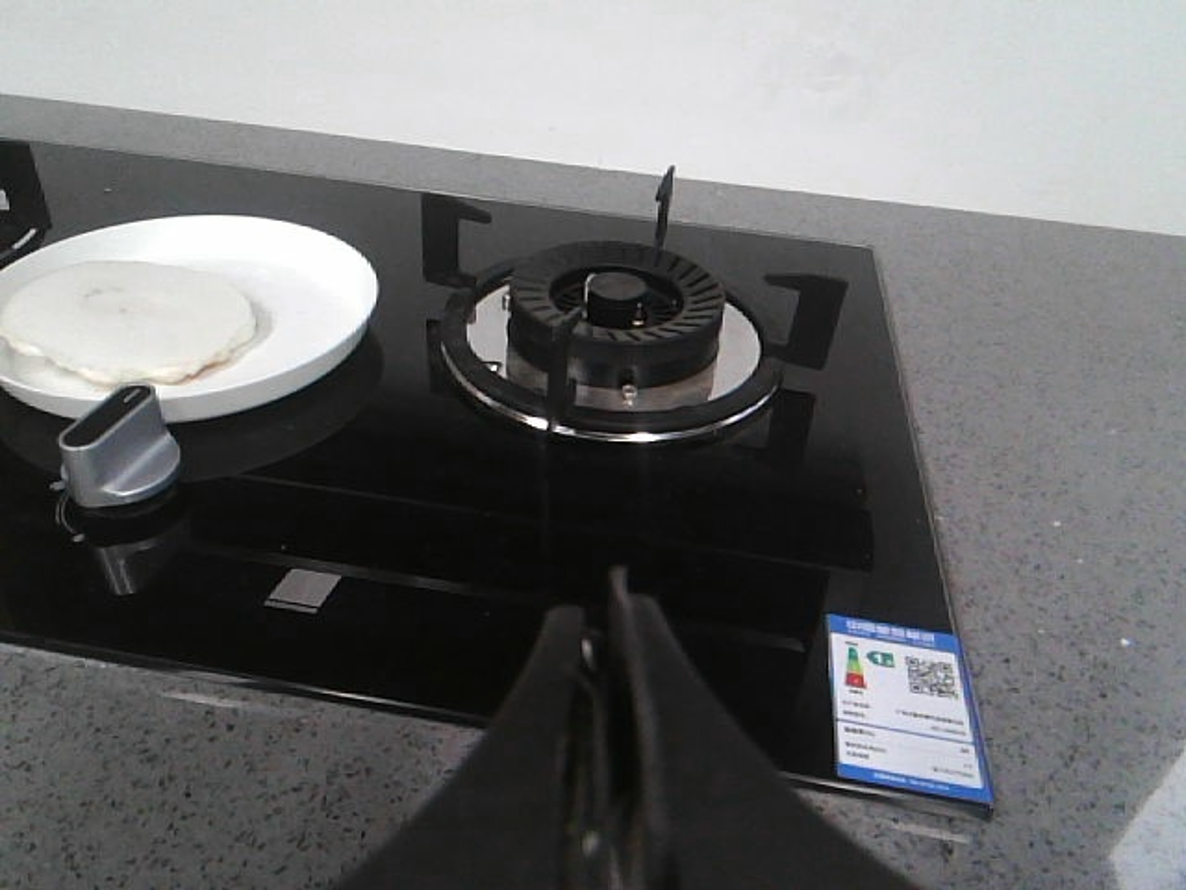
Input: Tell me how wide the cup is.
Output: not in this picture
